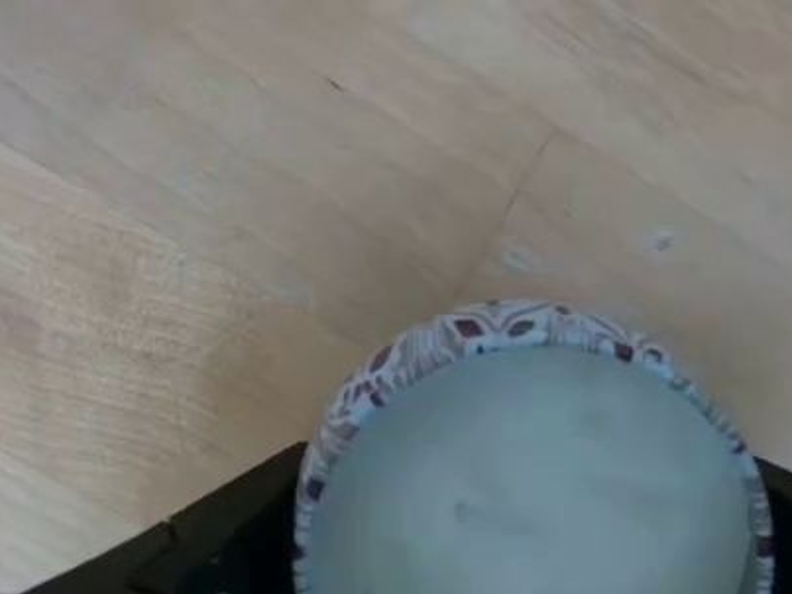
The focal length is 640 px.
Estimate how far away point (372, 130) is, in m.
0.10
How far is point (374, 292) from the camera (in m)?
0.10
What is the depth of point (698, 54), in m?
0.10
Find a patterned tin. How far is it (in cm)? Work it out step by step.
Location: (535, 520)
Opposite edges: (295, 503), (767, 503)
Size in pixels = 767 − 295 = 472 px
True size ≈ 5.7 cm
Depth = focal length × true size / size in pixels = 640 × 5.7 / 472 = 7.7 cm
